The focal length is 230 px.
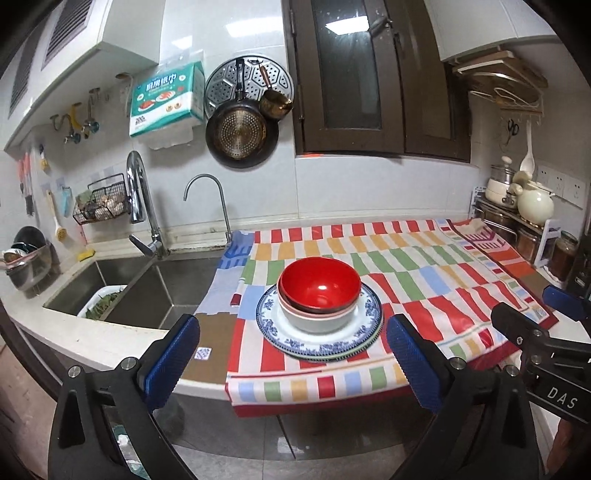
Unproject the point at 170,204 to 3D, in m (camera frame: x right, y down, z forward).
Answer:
(-0.417, -0.157, 0.686)

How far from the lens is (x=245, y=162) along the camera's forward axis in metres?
0.612

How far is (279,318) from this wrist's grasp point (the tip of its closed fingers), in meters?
0.233

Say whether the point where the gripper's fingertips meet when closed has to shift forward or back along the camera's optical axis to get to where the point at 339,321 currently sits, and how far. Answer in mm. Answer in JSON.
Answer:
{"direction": "forward", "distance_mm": 161}

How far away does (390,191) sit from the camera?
0.676 meters

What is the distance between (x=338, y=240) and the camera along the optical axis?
0.638 meters

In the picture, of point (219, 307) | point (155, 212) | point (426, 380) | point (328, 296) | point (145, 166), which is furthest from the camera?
point (155, 212)

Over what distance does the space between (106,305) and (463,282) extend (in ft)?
3.511

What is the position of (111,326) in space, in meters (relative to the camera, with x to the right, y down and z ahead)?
(-0.384, 0.162, 0.348)

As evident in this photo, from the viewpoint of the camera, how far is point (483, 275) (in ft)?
1.335

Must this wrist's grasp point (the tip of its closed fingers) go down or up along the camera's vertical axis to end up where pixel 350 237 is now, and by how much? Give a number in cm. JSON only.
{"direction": "up", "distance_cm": 7.2}

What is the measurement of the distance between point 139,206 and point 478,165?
1.124 m

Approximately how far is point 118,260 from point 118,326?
1.618 feet

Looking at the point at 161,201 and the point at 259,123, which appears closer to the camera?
the point at 259,123

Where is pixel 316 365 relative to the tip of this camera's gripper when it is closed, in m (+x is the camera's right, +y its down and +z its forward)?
(0.032, 0.122, 0.149)

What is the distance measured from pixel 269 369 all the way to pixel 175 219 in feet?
2.075

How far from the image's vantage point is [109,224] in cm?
71.2

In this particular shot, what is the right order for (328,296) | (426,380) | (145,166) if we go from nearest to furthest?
(426,380) → (328,296) → (145,166)

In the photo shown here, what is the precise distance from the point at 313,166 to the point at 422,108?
48.1 centimetres

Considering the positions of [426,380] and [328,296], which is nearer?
[426,380]

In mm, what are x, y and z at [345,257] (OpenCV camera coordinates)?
(129, 16, 549)

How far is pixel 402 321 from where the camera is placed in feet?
0.313

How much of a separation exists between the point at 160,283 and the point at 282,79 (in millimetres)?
742

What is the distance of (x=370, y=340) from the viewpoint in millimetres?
291

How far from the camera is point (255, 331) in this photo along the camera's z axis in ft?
1.143

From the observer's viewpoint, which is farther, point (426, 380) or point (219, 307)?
point (219, 307)

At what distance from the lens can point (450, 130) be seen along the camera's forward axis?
2.069ft
